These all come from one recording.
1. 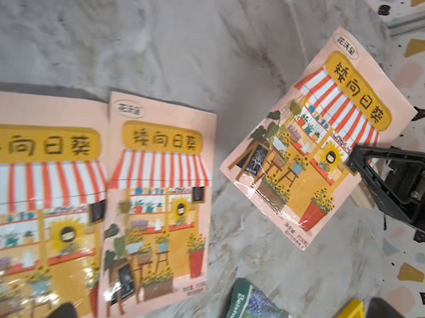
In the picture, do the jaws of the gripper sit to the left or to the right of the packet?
left

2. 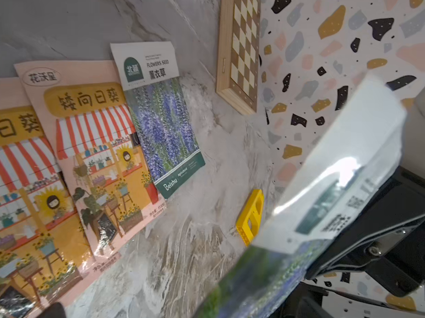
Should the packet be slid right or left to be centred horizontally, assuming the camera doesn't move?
right

